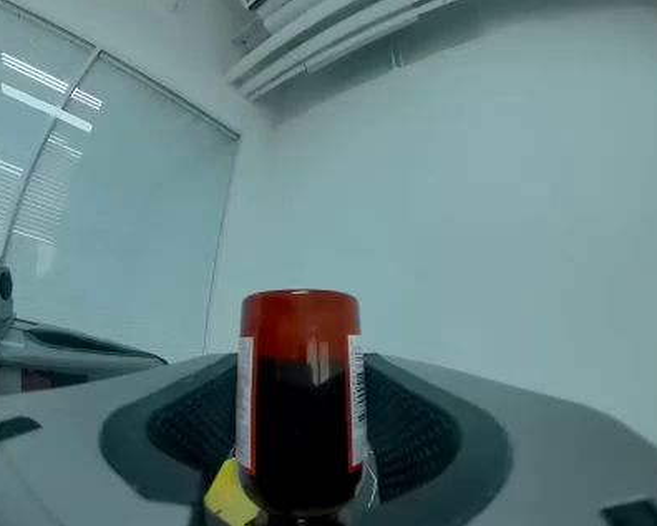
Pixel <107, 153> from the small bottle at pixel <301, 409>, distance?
roughly 1.557 m
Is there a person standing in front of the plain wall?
No, nobody is there.
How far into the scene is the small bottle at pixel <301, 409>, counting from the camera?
roughly 0.085 m
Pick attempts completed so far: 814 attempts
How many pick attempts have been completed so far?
So far, 814 attempts have been completed.
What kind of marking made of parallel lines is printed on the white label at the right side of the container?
A barcode
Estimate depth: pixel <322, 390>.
roughly 0.088 m
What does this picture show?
A reddish-brown bottle of dark liquid stands upside down in front of a grey surface with dark mesh-like areas, in a room with a pale wall and a large window.
